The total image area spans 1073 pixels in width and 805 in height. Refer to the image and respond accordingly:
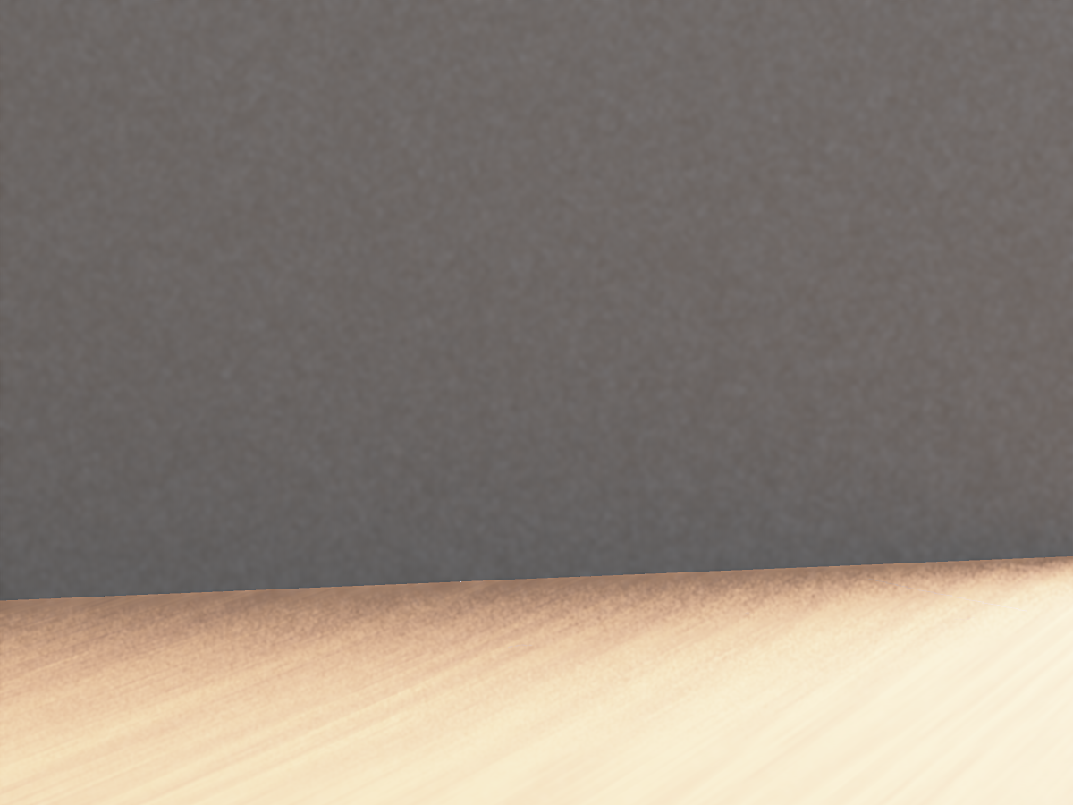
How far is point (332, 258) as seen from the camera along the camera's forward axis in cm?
37.0

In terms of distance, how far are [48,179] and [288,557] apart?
0.08 metres

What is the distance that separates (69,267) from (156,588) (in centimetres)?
6.2

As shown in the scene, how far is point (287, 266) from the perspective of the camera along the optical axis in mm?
369

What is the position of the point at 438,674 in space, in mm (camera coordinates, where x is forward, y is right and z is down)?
(325, -16, 45)

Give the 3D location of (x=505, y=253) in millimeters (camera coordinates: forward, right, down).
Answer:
(377, -6, -28)

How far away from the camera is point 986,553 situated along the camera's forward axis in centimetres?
40.9

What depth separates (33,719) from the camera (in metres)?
0.30

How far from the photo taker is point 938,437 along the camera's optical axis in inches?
15.84

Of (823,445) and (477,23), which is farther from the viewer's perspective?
(823,445)

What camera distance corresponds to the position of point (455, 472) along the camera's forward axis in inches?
15.04

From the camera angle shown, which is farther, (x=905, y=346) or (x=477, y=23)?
(x=905, y=346)

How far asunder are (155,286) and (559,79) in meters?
0.09

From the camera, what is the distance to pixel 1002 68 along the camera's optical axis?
39.3 centimetres

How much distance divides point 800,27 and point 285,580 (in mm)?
145

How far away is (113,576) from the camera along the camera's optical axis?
37.1cm

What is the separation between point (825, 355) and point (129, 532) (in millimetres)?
140

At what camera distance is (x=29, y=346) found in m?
0.36

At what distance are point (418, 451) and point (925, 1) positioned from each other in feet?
0.43

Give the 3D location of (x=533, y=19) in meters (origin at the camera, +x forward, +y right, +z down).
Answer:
(0.371, -0.001, -0.072)
